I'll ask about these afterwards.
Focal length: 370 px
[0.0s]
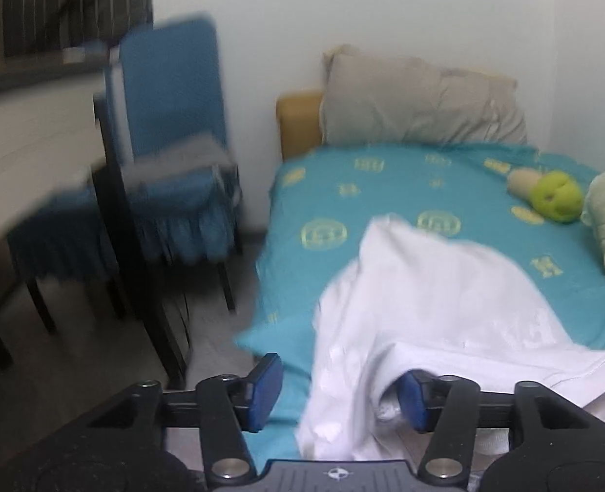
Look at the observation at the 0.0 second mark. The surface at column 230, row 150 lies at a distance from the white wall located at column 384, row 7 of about 0.76 metres.
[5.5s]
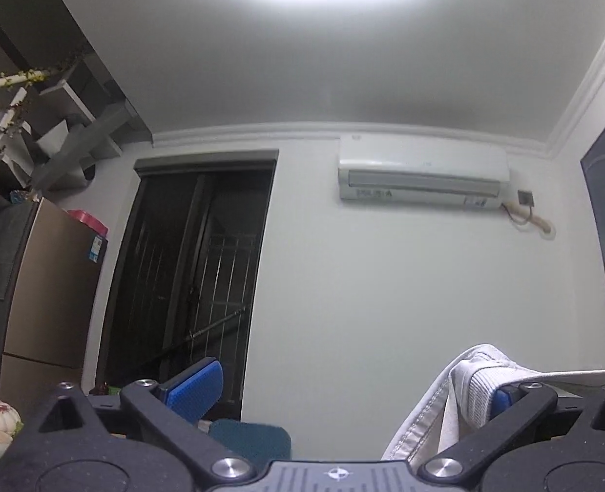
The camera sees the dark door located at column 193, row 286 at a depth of 1.94 metres.
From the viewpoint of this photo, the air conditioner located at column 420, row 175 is 1.61 metres away.
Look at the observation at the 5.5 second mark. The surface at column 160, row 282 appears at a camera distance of 1.97 metres.
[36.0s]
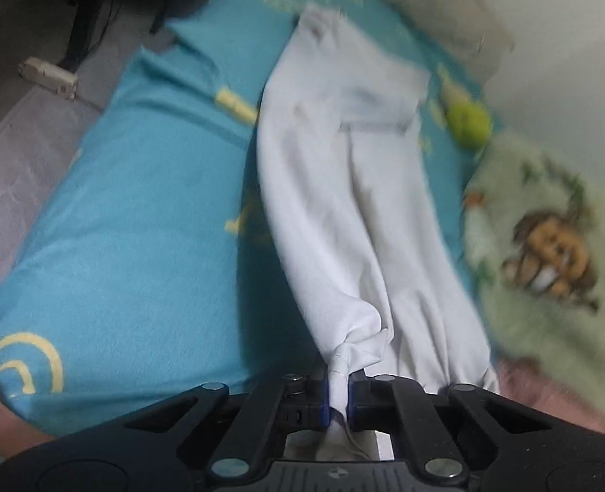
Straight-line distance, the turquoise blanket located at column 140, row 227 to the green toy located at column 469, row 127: 0.75 metres.
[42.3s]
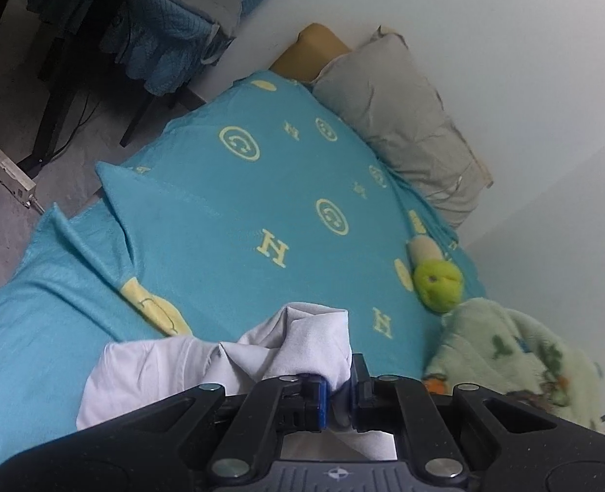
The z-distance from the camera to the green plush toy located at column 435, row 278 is 0.73 metres.
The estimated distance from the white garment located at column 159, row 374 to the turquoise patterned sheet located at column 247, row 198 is 0.32 metres.
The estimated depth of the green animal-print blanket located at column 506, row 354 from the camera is 0.51 metres.
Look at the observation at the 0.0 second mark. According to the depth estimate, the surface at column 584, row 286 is 0.39 metres from the camera.
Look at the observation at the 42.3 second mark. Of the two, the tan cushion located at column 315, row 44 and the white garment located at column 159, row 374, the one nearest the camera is the white garment.
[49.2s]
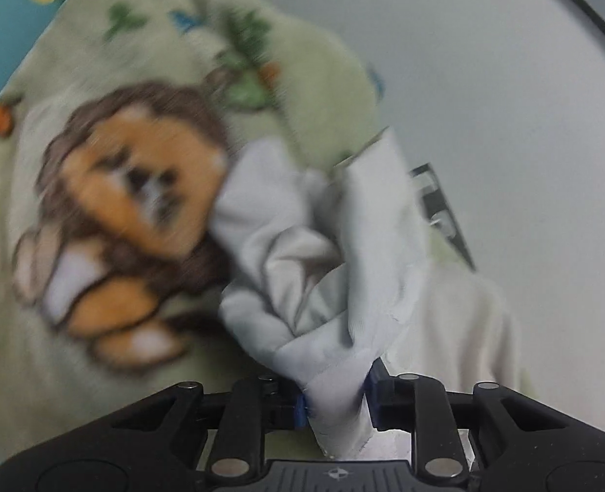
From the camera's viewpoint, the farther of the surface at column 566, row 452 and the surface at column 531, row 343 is the surface at column 531, row 343.
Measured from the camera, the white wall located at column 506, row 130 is 0.61 metres away.
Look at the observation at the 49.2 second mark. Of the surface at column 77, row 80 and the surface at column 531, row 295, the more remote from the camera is the surface at column 531, row 295.
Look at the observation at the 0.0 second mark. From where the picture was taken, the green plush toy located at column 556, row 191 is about 0.59 metres away.
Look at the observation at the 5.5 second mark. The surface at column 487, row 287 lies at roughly 1.53 metres from the camera.
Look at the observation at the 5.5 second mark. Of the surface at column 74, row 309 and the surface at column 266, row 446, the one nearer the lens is the surface at column 266, row 446.
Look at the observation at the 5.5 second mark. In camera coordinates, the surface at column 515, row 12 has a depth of 1.07 metres.
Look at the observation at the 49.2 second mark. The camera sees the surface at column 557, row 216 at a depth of 0.54 metres.
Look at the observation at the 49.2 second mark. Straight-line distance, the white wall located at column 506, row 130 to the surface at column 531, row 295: 0.32 metres.
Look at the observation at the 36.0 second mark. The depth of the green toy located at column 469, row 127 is 0.75 metres.
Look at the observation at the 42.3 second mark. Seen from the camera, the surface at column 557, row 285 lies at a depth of 1.05 metres.
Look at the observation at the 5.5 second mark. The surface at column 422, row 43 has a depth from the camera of 1.36 metres.
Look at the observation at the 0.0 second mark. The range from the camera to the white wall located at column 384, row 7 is 1.07 metres.
